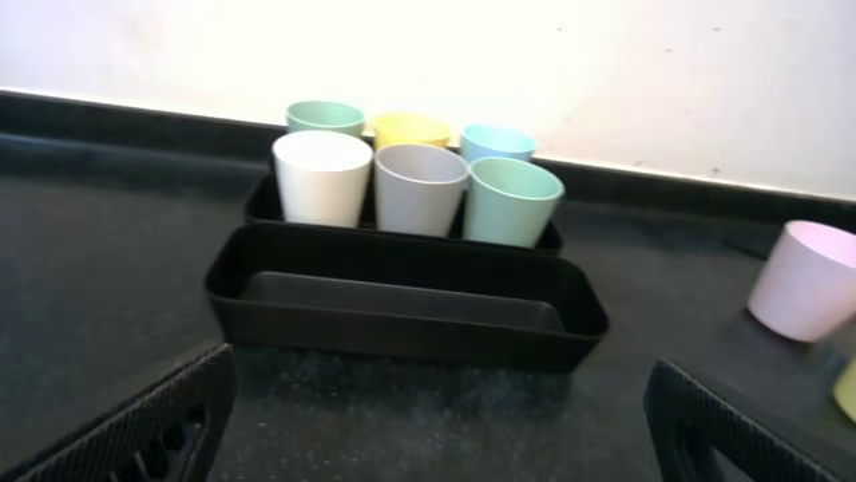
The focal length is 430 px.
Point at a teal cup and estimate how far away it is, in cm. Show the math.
Position in the image: (510, 218)
Endpoints: (468, 196), (554, 207)
Span in the image = sqrt((554 - 468)^2 + (207 - 196)^2) = 87 px
Actual span: about 7.3 cm
Depth = focal length * actual span / span in the image = 430 * 7.3 / 87 = 36.1 cm
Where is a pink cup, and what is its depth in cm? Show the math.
Position in the image: (804, 293)
Endpoints: (786, 335), (839, 230)
Span in the image = sqrt((839 - 786)^2 + (335 - 230)^2) = 118 px
Actual span: about 10.7 cm
Depth = focal length * actual span / span in the image = 430 * 10.7 / 118 = 39.0 cm
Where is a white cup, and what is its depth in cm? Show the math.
Position in the image: (323, 158)
Endpoints: (276, 173), (366, 181)
Span in the image = sqrt((366 - 276)^2 + (181 - 173)^2) = 90 px
Actual span: about 7.2 cm
Depth = focal length * actual span / span in the image = 430 * 7.2 / 90 = 34.4 cm
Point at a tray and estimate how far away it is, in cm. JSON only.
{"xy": [343, 289], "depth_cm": 34.7}
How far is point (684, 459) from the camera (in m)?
0.083
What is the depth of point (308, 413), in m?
0.254
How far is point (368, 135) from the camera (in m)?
0.488
